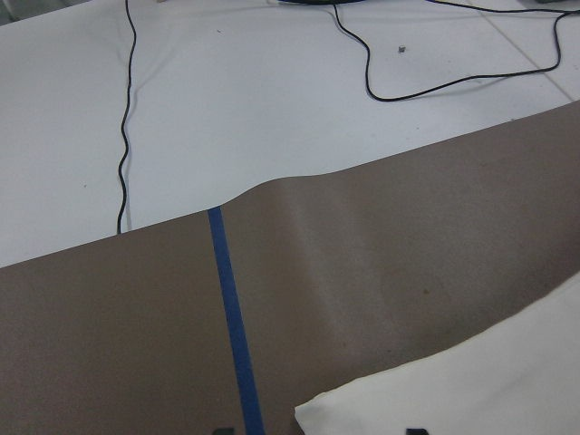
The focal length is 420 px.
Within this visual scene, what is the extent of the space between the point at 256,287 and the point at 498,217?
0.560ft

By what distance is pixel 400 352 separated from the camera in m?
0.24

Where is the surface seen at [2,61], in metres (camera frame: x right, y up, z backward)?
(-0.496, 0.274, -0.721)

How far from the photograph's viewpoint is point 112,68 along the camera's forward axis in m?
0.66

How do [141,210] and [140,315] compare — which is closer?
[140,315]

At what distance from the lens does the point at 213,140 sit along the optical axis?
20.87 inches

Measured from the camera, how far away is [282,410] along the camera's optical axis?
0.771 ft

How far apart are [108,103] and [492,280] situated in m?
0.56

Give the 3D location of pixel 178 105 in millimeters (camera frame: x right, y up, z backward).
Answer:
(-154, 158, -581)

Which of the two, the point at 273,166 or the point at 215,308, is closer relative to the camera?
the point at 215,308

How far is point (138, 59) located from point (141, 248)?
1.517 ft

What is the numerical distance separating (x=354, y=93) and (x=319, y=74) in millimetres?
65

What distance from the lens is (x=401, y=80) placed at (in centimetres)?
54.7

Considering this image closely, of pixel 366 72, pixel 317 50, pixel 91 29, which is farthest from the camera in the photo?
pixel 91 29

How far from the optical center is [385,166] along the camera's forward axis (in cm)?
32.6

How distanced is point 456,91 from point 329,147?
177 mm

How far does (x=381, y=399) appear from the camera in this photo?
0.742 feet

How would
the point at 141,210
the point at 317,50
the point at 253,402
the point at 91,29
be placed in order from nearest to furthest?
the point at 253,402 → the point at 141,210 → the point at 317,50 → the point at 91,29

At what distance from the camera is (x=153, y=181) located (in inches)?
19.73

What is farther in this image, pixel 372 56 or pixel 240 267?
pixel 372 56

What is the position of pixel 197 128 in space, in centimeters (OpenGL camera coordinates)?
(-12.1, 11.9, -54.8)

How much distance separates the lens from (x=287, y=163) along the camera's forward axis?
0.49 metres

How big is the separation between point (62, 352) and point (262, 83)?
428 millimetres
